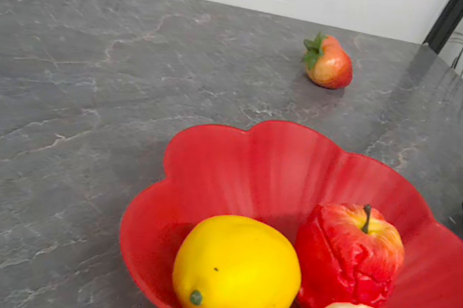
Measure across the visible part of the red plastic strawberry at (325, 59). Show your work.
True size ≈ 6.3 cm
Opposite edges: (315, 37), (338, 88)
Apparent size = √((338 − 315)² + (88 − 37)²) = 56 px
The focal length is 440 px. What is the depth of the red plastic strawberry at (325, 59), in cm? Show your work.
Distance from the camera = focal length × true size / apparent size = 440 × 6.3 / 56 = 49.5 cm
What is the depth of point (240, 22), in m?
0.584
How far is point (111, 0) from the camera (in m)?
0.487
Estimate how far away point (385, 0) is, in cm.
78.8
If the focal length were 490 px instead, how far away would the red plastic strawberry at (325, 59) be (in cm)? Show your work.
Distance from the camera = focal length × true size / apparent size = 490 × 6.3 / 56 = 55.1 cm
